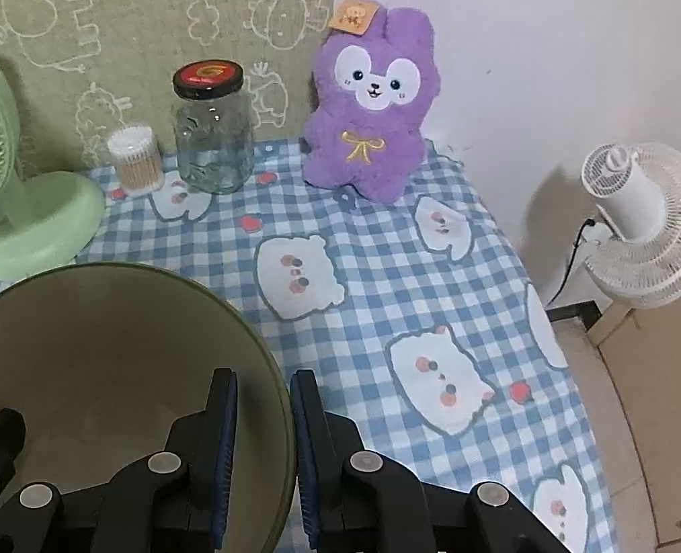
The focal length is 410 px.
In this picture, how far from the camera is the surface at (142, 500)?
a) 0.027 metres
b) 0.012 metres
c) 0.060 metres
c
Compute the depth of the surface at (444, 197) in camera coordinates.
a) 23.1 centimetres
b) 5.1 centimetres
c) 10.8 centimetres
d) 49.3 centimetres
d
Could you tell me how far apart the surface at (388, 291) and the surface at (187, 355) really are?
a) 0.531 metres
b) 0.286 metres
b
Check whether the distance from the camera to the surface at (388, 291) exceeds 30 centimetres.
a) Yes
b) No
a
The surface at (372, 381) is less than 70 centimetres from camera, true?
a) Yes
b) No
a
